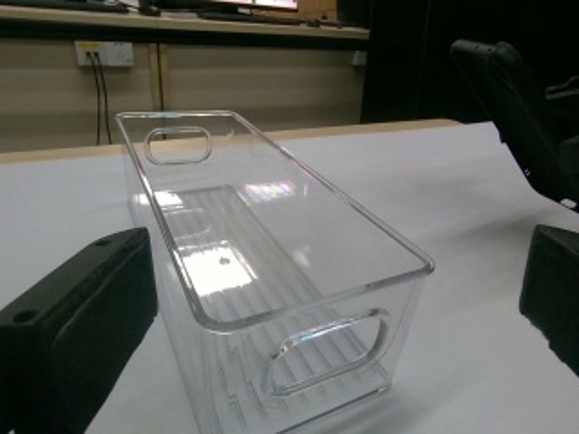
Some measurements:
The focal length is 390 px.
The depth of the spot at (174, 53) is 1.48 m.
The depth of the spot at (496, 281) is 0.28 m.
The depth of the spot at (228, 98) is 1.68 m.
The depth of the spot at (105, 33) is 1.00 m.
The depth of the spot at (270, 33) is 1.23 m.
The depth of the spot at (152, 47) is 1.42 m.
